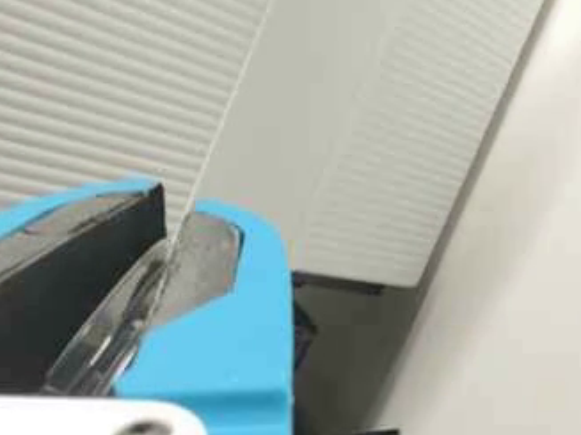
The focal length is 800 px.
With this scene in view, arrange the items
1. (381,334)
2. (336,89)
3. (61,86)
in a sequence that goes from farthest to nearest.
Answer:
(381,334) > (336,89) > (61,86)

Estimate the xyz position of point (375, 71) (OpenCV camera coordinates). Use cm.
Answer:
(4.9, -8.4, 45.4)

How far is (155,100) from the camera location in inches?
15.54

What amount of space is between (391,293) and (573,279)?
6.84 inches

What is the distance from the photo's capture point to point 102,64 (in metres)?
0.376

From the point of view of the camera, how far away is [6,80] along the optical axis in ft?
1.182

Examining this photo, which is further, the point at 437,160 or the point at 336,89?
the point at 437,160

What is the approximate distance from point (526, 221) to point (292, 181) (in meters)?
0.161

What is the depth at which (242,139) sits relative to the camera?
0.427 meters

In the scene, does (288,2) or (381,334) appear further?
(381,334)

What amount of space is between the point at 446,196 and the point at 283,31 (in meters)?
0.186

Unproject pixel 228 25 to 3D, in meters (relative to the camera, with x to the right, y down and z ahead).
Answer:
(-0.031, -0.095, 0.397)

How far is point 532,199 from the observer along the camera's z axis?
503 millimetres

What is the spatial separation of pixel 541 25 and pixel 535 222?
135 millimetres

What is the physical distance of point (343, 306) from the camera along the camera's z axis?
0.652 metres

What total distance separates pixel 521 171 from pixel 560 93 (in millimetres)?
57

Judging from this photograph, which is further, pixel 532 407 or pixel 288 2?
pixel 532 407

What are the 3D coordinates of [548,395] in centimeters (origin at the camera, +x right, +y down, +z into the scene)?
(15.3, 10.6, 47.1)

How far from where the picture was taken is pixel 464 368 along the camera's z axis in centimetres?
53.5

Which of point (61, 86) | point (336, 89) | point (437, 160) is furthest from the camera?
point (437, 160)

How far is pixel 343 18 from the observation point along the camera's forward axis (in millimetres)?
427

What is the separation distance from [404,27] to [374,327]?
0.258m

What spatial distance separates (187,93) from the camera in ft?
1.316
